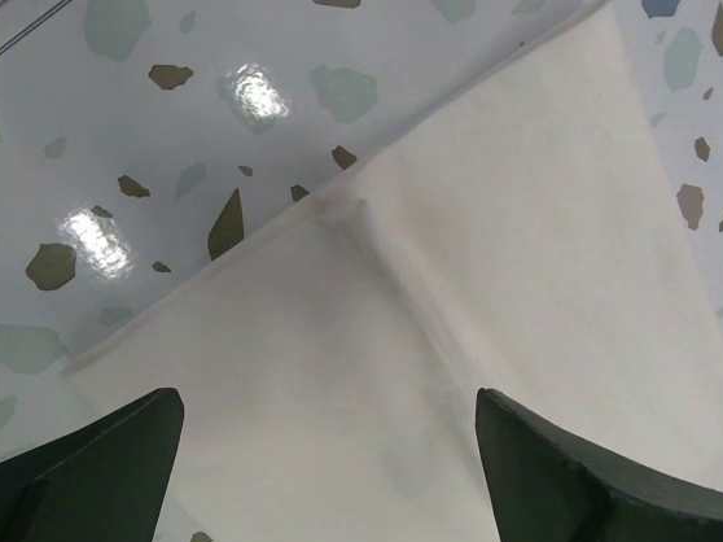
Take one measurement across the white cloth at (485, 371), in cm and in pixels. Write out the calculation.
Actual size ≈ 24.2 cm
Edges: (216, 538), (688, 246)
Apparent size = √((688 − 216)² + (538 − 246)²) = 555 px
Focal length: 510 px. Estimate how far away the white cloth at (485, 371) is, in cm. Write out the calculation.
Distance from the camera = focal length × actual size ÷ apparent size = 510 × 24.2 ÷ 555 = 22.2 cm
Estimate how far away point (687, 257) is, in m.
0.219
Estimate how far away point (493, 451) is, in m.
0.130
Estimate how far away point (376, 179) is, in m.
0.186
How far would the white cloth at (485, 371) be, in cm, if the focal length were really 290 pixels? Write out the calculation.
Distance from the camera = focal length × actual size ÷ apparent size = 290 × 24.2 ÷ 555 = 12.6 cm
